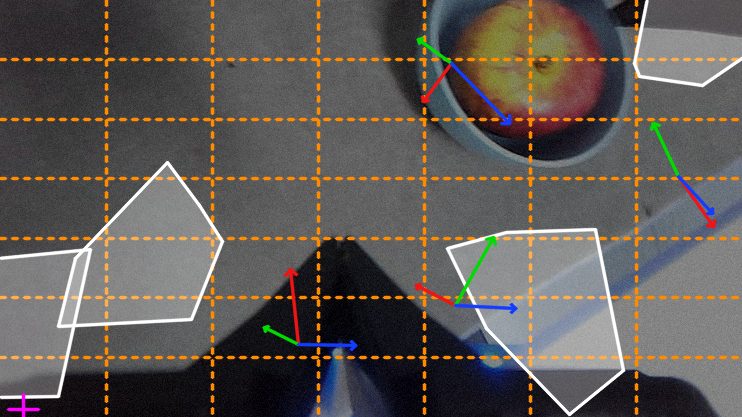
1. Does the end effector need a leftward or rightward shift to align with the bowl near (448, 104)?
Right
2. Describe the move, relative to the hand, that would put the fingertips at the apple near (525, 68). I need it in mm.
92 mm to the right, 2 mm up, 179 mm forward
